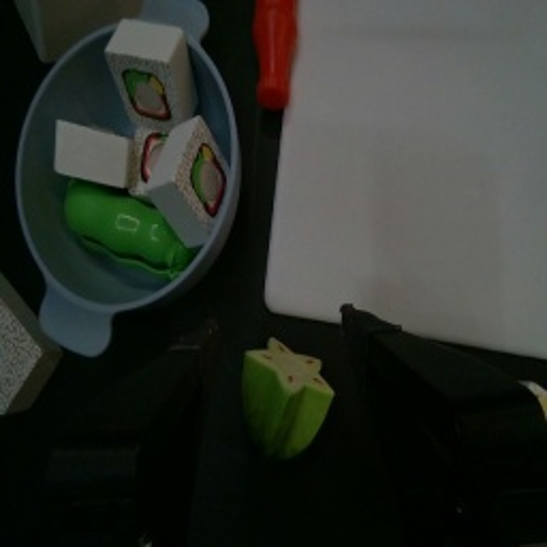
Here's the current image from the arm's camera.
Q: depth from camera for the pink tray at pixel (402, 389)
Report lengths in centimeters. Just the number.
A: Pink tray not found
